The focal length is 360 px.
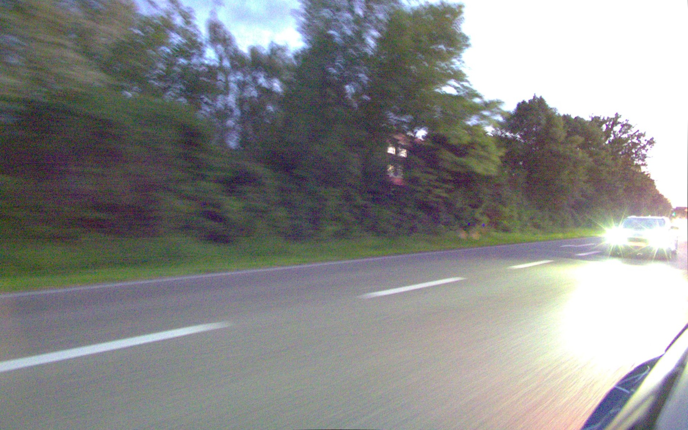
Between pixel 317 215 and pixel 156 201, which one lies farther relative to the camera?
pixel 317 215

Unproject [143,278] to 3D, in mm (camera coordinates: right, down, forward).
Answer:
(-4180, 1380, 7579)

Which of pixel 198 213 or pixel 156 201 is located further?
pixel 198 213

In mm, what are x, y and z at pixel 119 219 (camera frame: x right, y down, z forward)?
(-6643, 255, 10751)

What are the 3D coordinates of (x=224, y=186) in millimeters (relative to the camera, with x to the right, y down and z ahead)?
(-4471, -908, 13842)

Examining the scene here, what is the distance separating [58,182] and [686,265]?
18.6 meters

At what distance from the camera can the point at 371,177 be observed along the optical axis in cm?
2013

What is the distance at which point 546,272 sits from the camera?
9.47 meters

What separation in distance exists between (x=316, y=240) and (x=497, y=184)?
64.9ft

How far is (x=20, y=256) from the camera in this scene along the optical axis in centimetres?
827

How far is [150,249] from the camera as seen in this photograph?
32.7 feet

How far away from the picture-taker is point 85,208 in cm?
1029

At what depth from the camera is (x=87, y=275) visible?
786 cm

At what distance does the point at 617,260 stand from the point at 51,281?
639 inches

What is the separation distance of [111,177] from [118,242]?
184cm

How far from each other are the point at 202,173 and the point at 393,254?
7405 mm

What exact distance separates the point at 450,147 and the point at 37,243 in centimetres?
2151

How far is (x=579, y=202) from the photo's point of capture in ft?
136

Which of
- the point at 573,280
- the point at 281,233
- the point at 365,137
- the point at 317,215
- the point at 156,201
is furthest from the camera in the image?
the point at 365,137

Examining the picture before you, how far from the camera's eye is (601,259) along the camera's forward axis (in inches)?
496

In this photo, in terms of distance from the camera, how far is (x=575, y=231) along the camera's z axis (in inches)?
1277

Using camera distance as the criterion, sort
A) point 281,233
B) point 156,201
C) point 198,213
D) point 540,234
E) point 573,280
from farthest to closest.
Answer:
1. point 540,234
2. point 281,233
3. point 198,213
4. point 156,201
5. point 573,280

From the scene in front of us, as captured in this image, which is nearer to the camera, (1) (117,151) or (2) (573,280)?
(2) (573,280)
